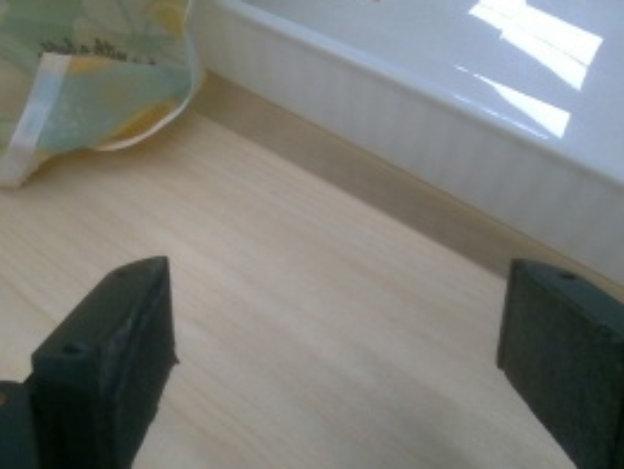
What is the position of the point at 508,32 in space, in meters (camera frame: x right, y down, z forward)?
(0.074, -0.077, 0.203)

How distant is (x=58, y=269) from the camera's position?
5.99 inches

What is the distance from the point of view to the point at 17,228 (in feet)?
0.523

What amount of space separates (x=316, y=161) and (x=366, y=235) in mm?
32

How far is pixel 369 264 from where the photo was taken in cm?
15.3

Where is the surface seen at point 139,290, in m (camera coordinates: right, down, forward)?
(-0.027, 0.009, 0.079)

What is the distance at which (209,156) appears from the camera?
173mm

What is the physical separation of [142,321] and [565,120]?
16.1cm

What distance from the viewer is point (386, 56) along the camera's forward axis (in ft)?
0.643

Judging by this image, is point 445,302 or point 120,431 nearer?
point 120,431

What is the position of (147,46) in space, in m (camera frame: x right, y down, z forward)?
(-0.052, -0.058, 0.161)

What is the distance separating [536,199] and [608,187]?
0.064 feet

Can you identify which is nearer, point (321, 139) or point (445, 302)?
point (445, 302)

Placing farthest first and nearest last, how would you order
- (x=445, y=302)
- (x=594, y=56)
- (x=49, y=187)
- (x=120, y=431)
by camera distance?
(x=594, y=56), (x=49, y=187), (x=445, y=302), (x=120, y=431)

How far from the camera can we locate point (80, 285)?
0.489ft

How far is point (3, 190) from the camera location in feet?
0.547

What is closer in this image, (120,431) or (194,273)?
(120,431)

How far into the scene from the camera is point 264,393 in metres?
0.134

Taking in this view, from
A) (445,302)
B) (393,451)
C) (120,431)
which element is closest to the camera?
(120,431)

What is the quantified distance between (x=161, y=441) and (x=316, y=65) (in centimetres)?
11.0

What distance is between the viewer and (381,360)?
0.139 meters

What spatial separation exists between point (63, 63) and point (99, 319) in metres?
0.113

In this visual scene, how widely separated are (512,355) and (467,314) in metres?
0.050
